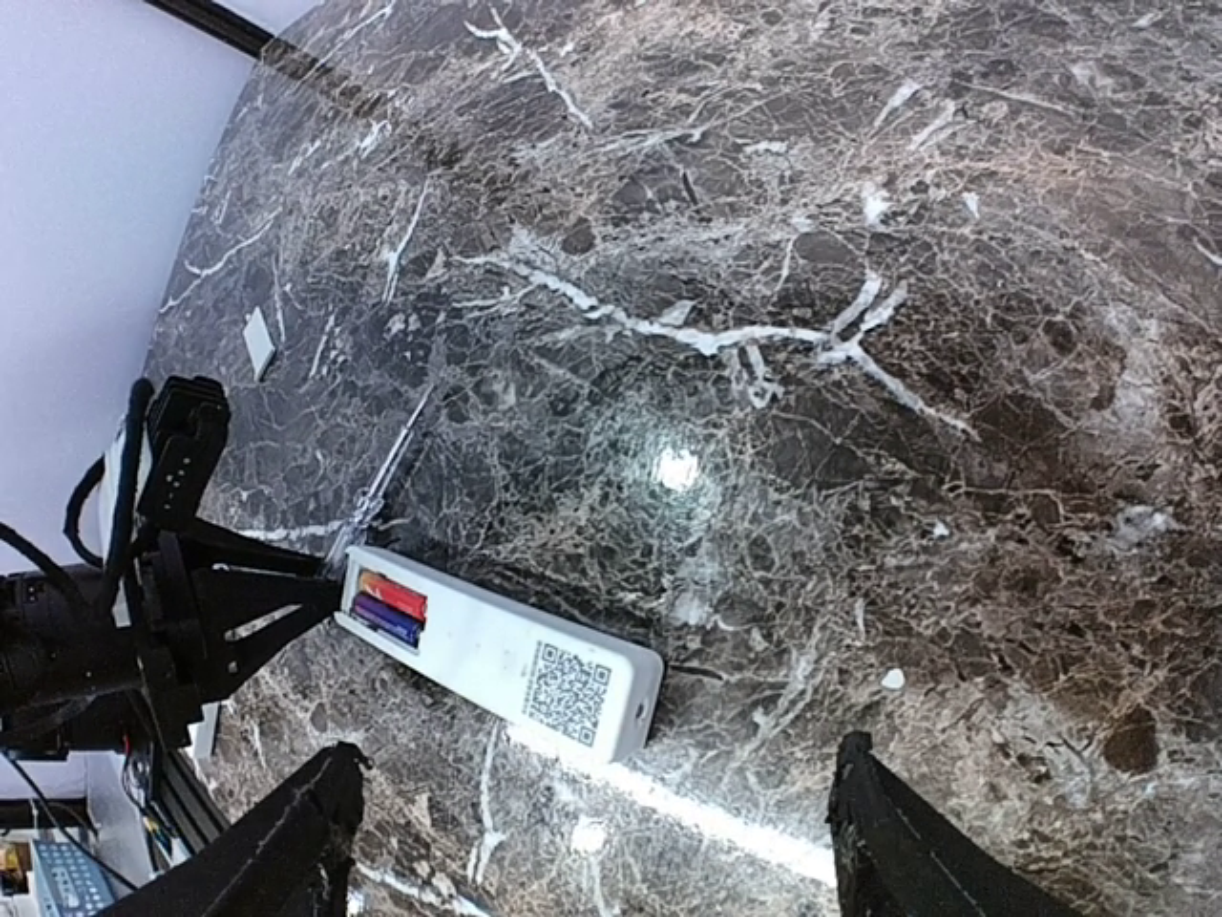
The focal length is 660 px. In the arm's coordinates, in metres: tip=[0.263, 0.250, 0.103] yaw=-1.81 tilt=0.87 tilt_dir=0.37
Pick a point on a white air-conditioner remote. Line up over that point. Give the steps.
White air-conditioner remote: at (554, 677)
Going straight down, the gripper lands at: (785, 708)
Gap right in the image: about -0.066 m
Gap up in the image: about 0.009 m
Image right, in the arm's axes = (cos(yaw), sin(yaw)) = (cos(-1.81), sin(-1.81)) = (-0.237, -0.972)
Image up, in the arm's axes = (-sin(yaw), cos(yaw)) = (0.972, -0.237)
Move = gap right * image right + gap up * image up = -0.066 * (-0.237, -0.972) + 0.009 * (0.972, -0.237) = (0.024, 0.062) m
Target = tip + move = (0.263, 0.250) + (0.024, 0.062) = (0.287, 0.312) m
Length of the move = sqrt(0.024^2 + 0.062^2) = 0.066 m
Lined up to begin with (within 0.02 m)? 0.066 >= 0.02, so no
